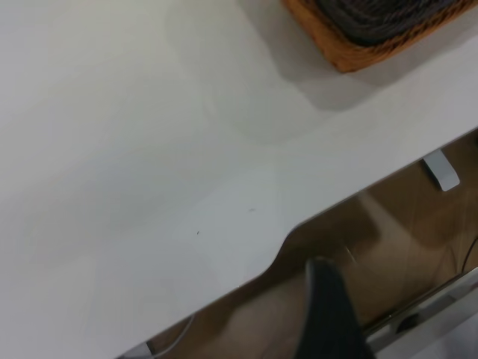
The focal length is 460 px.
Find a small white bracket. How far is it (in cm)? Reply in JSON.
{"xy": [442, 170], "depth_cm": 133.6}
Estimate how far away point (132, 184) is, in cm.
46.1
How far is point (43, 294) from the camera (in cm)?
42.6
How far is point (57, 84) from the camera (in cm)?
48.8
